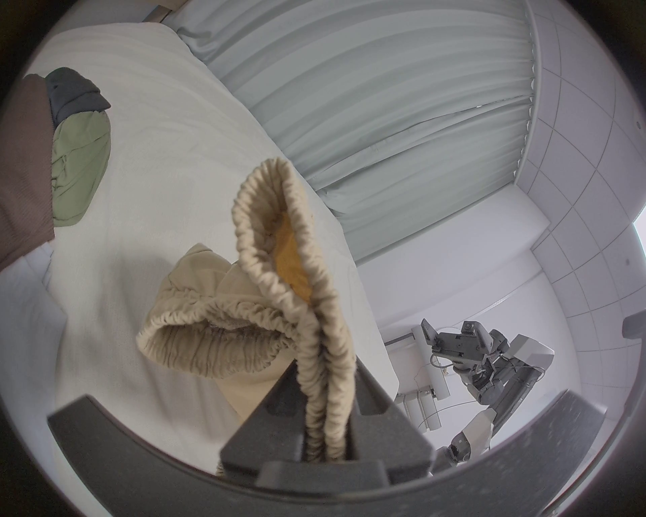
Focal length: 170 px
<question>Give me the depth of point (341, 192). Measure in feet. A rough figure will do.</question>
<answer>4</answer>
<question>Give me the depth of point (441, 243). Measure in feet. A rough figure will do.</question>
<answer>6</answer>
<question>Give me the depth of point (320, 210). Measure in feet. A rough figure will do.</question>
<answer>4</answer>
<question>Give me the depth of point (413, 231). Measure in feet. A rough figure will do.</question>
<answer>6</answer>
<question>Give me the depth of point (202, 175). Measure in feet. A rough figure will do.</question>
<answer>1</answer>
<question>Give me the depth of point (387, 238). Measure in feet. A rough figure will do.</question>
<answer>6</answer>
